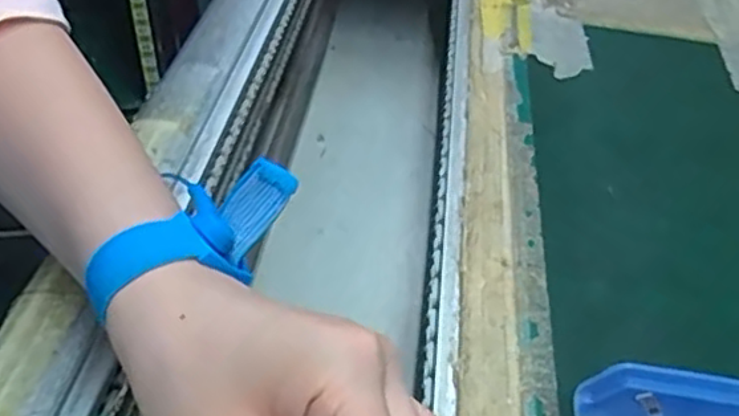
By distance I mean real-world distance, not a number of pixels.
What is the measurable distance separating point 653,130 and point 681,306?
0.514ft

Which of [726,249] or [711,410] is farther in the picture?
[726,249]

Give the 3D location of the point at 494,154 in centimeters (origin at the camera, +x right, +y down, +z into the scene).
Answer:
(7.0, -3.0, 42.1)

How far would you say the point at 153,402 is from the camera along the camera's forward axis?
0.773ft

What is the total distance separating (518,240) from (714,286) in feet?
0.308

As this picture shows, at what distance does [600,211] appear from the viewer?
38.9cm

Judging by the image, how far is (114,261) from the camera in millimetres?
264

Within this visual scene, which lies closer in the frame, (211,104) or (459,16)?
(211,104)

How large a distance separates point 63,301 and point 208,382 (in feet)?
0.425

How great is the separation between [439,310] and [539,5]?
329 mm

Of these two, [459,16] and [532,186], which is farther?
[459,16]

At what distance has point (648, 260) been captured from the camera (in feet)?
1.172

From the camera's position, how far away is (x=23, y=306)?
325mm

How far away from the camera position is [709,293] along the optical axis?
34.2 centimetres

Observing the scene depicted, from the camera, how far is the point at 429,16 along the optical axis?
2.598ft

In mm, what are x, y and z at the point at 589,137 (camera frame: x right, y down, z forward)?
(129, -42, 435)

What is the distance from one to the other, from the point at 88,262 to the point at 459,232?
0.574 feet

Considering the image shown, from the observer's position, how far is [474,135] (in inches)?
17.26

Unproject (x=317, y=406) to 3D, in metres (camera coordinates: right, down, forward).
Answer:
(-0.014, 0.055, 0.216)

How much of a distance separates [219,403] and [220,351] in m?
0.015

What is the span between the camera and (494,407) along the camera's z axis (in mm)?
293

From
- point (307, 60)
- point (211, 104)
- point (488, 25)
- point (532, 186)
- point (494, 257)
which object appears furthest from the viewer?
point (307, 60)

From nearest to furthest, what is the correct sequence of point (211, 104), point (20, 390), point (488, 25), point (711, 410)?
point (711, 410)
point (20, 390)
point (211, 104)
point (488, 25)
